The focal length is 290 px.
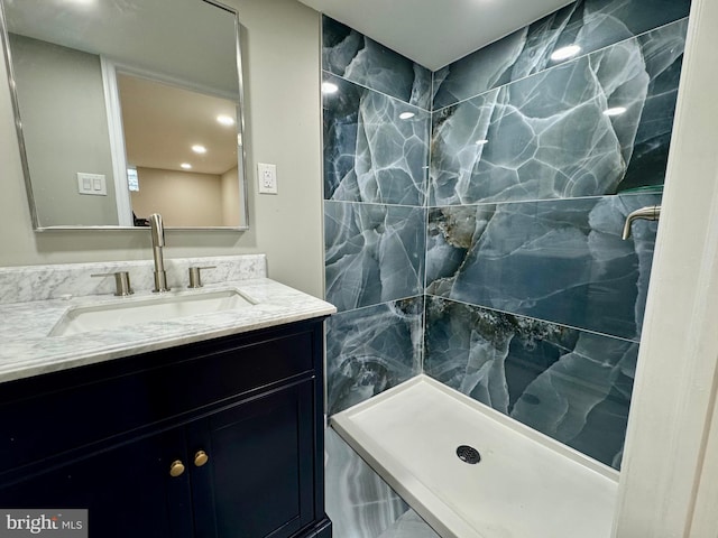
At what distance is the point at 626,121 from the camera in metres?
1.15

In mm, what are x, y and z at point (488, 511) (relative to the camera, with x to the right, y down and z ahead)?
(505, 946, 1139)

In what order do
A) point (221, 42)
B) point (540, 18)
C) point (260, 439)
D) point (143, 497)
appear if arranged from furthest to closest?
point (540, 18)
point (221, 42)
point (260, 439)
point (143, 497)

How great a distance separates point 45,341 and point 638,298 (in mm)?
1805

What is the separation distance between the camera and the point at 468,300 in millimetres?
1744

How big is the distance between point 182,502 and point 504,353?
1.52 m

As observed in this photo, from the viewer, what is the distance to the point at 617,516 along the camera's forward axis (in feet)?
1.52

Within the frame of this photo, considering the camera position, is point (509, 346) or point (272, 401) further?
point (509, 346)

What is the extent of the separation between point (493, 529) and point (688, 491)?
969 millimetres

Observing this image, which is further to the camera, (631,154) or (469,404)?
(469,404)

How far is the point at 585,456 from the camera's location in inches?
53.2

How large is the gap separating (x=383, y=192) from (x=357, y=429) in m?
1.31

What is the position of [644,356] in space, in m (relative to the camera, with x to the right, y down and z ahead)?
(0.41, 0.13, 0.42)

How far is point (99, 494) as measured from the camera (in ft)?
1.91

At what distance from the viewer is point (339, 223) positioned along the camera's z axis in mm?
1523

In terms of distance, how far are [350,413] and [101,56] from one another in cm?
186

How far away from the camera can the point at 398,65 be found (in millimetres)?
1654

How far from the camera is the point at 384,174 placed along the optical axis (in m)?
1.67

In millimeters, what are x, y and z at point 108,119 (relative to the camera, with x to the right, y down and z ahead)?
(-825, -493, 961)

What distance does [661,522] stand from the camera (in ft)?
1.34

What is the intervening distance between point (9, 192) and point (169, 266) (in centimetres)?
45

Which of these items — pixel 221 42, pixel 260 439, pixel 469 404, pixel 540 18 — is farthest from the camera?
pixel 469 404

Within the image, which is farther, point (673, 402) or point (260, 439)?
point (260, 439)
